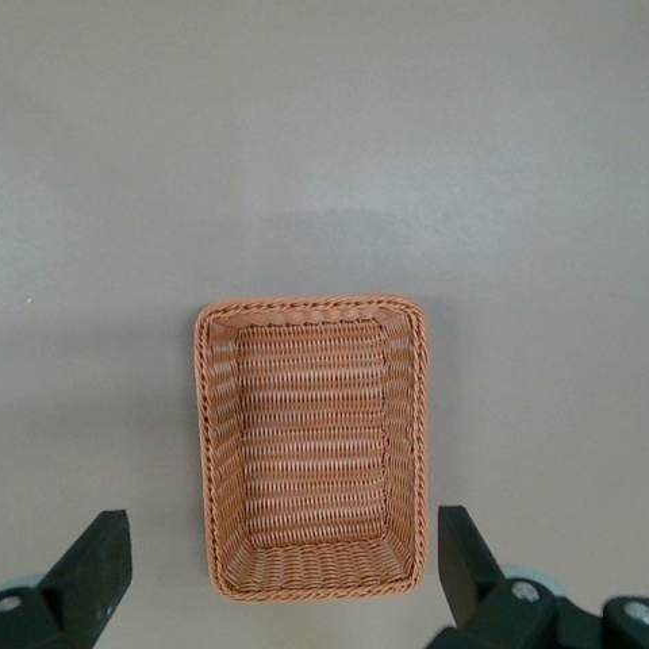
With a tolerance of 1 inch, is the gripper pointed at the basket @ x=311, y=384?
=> Nope
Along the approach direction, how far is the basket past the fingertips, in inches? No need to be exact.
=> 17
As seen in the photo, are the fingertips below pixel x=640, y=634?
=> Nope
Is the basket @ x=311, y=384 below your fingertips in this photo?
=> Nope
